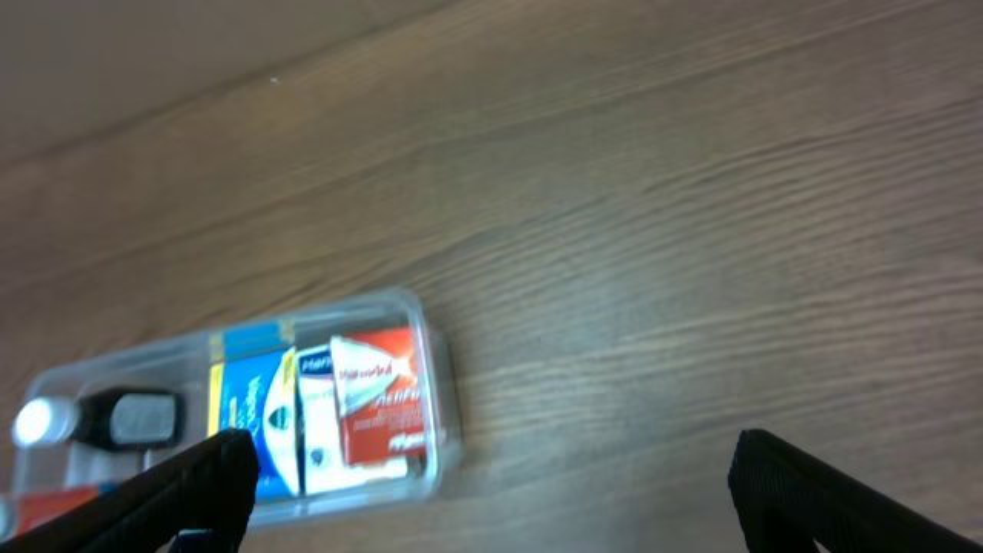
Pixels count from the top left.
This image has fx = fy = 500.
forward gap from the gripper tips along the approach axis to the white cap @ (x=46, y=421) (centimetres): 19.9
fingertip approach distance the dark bottle (centimetres): 23.8
the white cap @ (x=46, y=421) horizontal side vs hand: left
the dark bottle left/right from fingers (centimetres; count right as positive): -29.2
